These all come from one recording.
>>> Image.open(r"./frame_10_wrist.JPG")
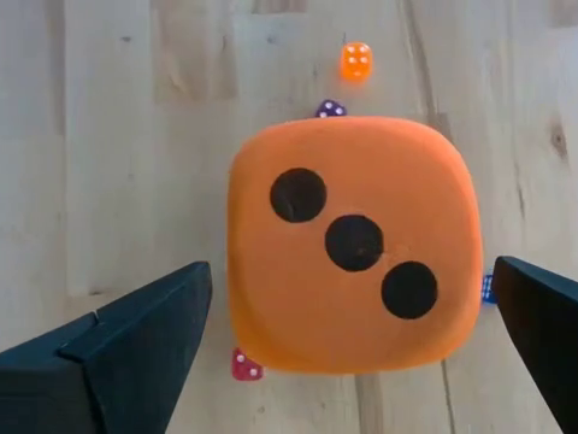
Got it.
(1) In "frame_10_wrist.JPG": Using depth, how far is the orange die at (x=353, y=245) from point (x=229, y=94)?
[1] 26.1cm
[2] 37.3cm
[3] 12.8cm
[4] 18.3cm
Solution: [3] 12.8cm
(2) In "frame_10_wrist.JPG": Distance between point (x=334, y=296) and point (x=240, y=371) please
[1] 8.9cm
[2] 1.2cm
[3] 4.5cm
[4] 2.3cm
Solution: [1] 8.9cm
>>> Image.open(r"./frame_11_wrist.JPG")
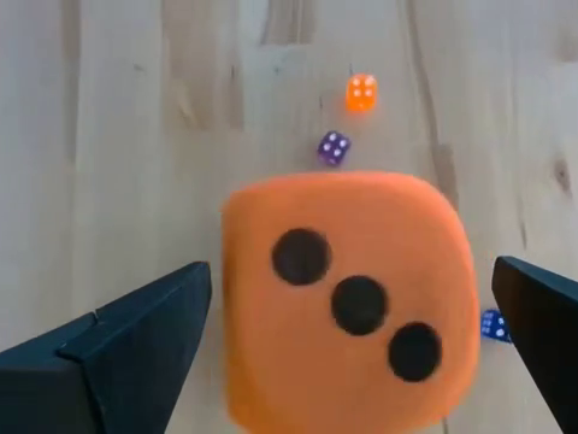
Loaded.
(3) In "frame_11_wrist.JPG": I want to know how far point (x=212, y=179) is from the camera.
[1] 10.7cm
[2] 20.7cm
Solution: [2] 20.7cm
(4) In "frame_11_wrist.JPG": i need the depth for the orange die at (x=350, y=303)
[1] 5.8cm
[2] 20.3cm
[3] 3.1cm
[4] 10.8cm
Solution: [4] 10.8cm
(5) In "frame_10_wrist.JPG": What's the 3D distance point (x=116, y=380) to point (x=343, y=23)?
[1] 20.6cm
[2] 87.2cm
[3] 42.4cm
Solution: [1] 20.6cm
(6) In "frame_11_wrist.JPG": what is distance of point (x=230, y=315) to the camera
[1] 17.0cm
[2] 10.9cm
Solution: [2] 10.9cm
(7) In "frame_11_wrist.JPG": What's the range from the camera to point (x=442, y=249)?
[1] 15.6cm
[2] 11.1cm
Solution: [2] 11.1cm
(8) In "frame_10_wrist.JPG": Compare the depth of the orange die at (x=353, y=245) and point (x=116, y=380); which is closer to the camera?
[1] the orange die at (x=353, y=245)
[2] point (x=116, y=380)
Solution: [2] point (x=116, y=380)
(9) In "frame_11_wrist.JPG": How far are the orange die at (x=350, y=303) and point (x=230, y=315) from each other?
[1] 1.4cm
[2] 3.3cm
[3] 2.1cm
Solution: [2] 3.3cm
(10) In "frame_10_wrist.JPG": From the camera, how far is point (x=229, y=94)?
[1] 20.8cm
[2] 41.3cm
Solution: [1] 20.8cm
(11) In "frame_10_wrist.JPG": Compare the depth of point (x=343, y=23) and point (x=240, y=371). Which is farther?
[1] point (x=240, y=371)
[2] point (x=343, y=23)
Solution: [2] point (x=343, y=23)
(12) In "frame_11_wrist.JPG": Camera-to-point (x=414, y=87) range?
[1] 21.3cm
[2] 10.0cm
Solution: [1] 21.3cm
